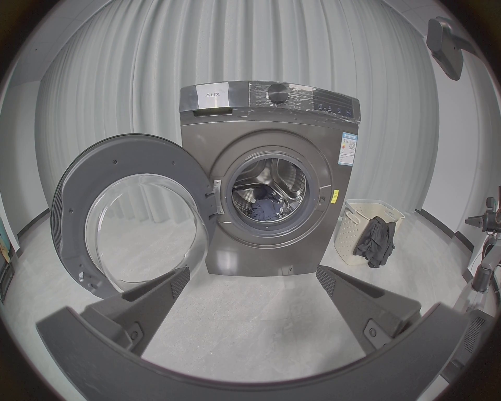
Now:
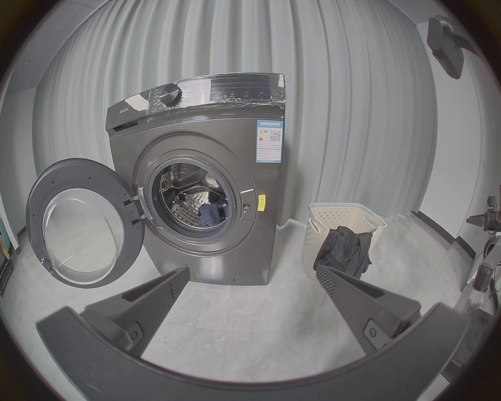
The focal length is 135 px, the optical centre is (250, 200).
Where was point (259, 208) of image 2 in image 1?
[332, 201]
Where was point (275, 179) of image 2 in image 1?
[346, 178]
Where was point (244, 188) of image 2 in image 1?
[323, 184]
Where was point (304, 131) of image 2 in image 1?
hidden
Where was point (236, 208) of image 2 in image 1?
[314, 201]
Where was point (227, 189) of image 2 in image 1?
[310, 184]
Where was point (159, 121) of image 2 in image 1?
[259, 115]
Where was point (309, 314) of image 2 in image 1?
hidden
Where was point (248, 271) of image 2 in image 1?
[305, 259]
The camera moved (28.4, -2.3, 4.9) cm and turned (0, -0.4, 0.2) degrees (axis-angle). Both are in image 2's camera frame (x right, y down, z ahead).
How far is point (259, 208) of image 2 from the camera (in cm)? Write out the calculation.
Same point in image 1: (332, 201)
Lens distortion: too large to triangulate
Estimated depth ≈ 41.3 cm
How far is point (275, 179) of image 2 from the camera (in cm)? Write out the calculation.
Same point in image 1: (346, 178)
Lens distortion: too large to triangulate
Estimated depth ≈ 37.5 cm
